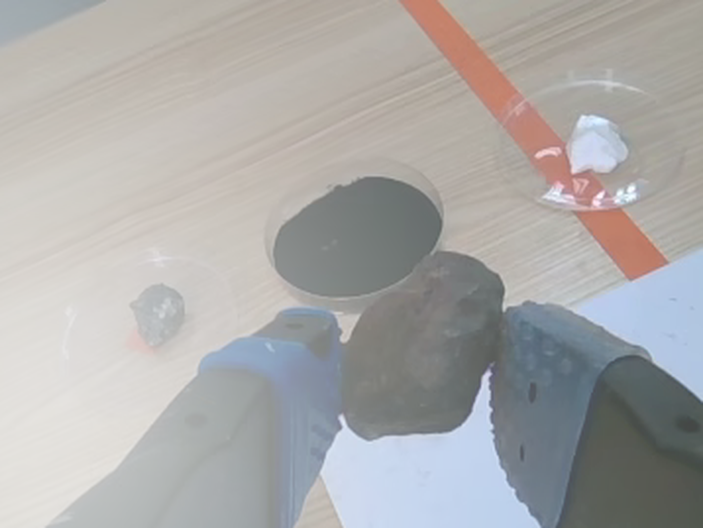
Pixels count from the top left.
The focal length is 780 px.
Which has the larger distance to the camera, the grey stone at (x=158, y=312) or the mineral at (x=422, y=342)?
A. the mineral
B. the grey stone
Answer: B
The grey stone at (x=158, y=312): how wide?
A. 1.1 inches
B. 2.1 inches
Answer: A
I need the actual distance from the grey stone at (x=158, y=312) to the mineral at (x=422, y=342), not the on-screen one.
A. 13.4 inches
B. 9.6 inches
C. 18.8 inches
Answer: B
